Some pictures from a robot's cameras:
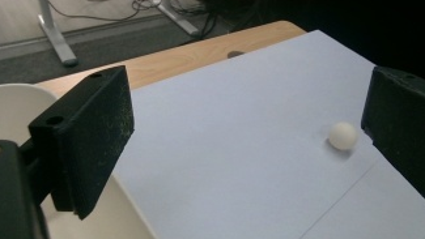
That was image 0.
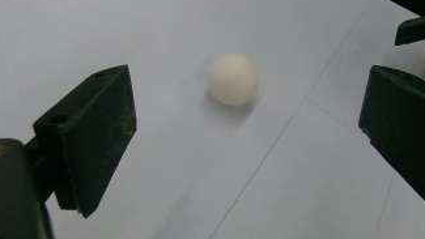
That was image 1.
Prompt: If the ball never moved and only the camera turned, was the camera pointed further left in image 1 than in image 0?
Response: No

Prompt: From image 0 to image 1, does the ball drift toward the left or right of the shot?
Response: Left

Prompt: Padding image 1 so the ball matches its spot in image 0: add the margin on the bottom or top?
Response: Top

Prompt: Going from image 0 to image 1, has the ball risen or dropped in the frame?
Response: Risen

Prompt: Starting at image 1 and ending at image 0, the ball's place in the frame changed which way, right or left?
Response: Right

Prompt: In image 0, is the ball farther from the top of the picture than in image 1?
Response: Yes

